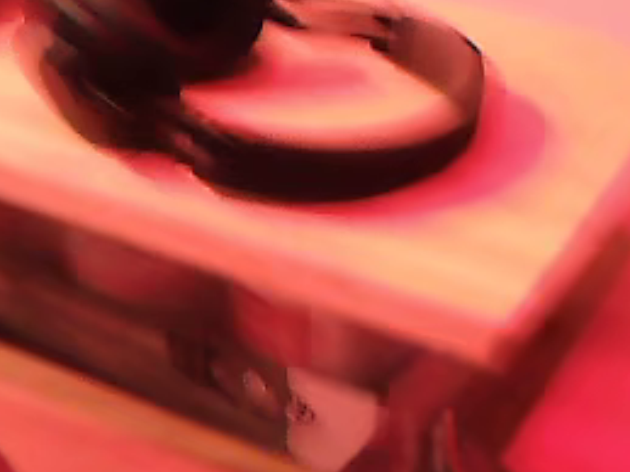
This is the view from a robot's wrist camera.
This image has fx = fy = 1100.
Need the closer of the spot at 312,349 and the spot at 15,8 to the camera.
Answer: spot at 312,349
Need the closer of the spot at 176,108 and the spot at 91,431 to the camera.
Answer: spot at 176,108
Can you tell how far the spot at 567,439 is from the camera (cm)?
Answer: 52.5
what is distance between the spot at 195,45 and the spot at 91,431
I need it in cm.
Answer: 18.8
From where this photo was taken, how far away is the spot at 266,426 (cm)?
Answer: 50.7
